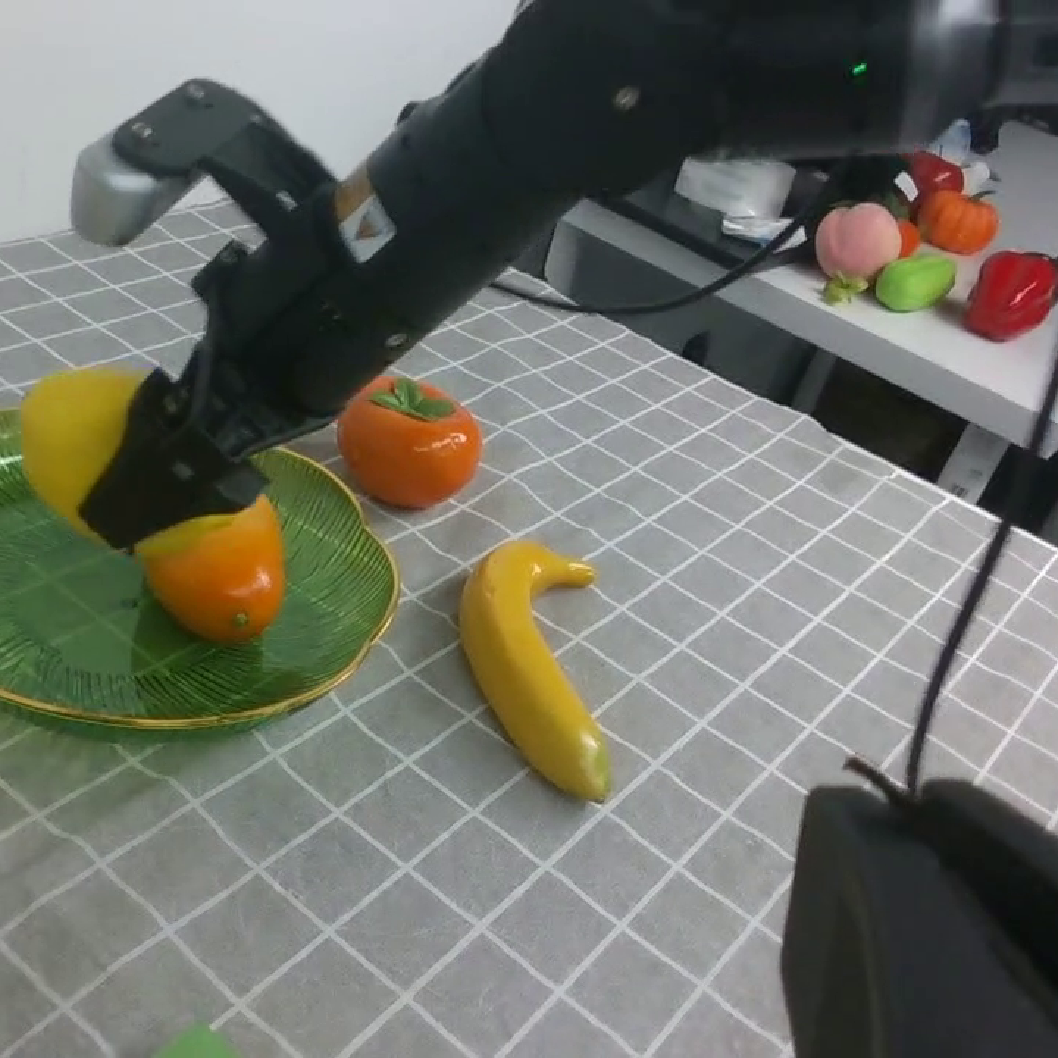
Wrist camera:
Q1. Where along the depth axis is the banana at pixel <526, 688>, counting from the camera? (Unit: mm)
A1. 616 mm

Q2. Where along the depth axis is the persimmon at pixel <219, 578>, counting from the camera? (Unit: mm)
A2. 587 mm

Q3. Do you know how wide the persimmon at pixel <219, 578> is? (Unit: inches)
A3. 2.4 in

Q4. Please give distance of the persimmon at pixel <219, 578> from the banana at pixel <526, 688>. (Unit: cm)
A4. 15.1 cm

